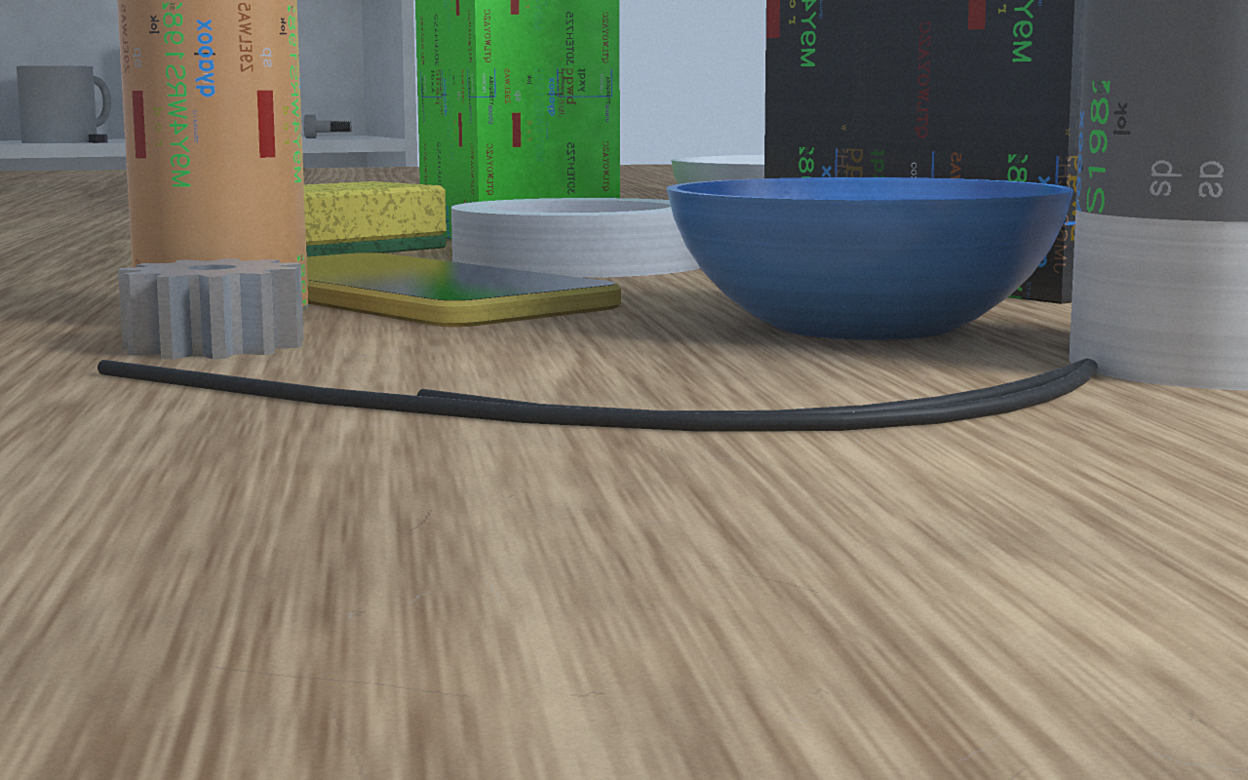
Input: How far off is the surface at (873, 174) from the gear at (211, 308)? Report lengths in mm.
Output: 273 millimeters
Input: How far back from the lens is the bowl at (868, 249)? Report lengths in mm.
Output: 439 millimeters
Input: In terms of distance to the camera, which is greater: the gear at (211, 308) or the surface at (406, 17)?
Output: the surface at (406, 17)
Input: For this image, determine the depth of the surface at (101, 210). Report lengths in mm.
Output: 1018 millimeters
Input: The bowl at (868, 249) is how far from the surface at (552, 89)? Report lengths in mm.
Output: 365 millimeters
